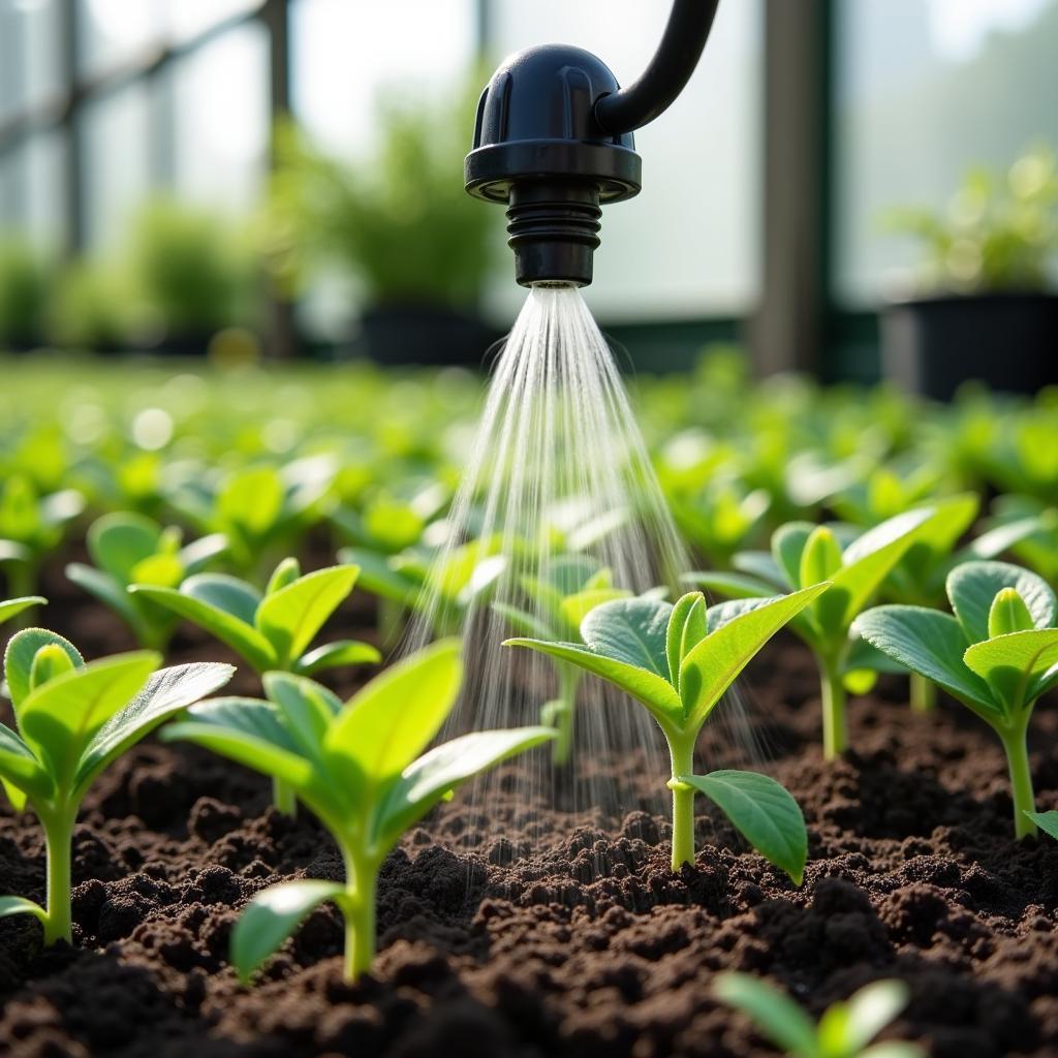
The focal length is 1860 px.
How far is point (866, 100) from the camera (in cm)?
225.1
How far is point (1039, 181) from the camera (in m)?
1.735
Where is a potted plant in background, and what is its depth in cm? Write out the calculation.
Position in the image: (391, 231)
Opposite edges: (296, 126), (465, 361)
Size in pixels = √((465 − 296)² + (361 − 126)²) = 289 px
Real size ≈ 51.7 cm
Depth = focal length × real size ÷ size in pixels = 1860 × 51.7 ÷ 289 = 332.7 cm
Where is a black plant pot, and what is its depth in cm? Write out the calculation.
Position in the image: (424, 336)
Opposite edges: (361, 333), (500, 337)
Size in pixels = √((500 − 361)² + (337 − 333)²) = 139 px
Real size ≈ 23.0 cm
Depth = focal length × real size ÷ size in pixels = 1860 × 23.0 ÷ 139 = 307.8 cm
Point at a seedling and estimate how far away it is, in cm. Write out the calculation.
Position in the image: (350, 780)
Opposite edges: (232, 964), (452, 641)
Size in pixels = √((452 − 232)² + (964 − 641)²) = 391 px
Real size ≈ 8.9 cm
Depth = focal length × real size ÷ size in pixels = 1860 × 8.9 ÷ 391 = 42.3 cm
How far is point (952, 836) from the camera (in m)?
0.545
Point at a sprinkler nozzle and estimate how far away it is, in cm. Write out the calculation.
Position in the image: (549, 159)
Opposite edges: (545, 44), (558, 281)
Size in pixels = √((558 − 545)² + (281 − 44)²) = 237 px
Real size ≈ 6.3 cm
Depth = focal length × real size ÷ size in pixels = 1860 × 6.3 ÷ 237 = 49.4 cm
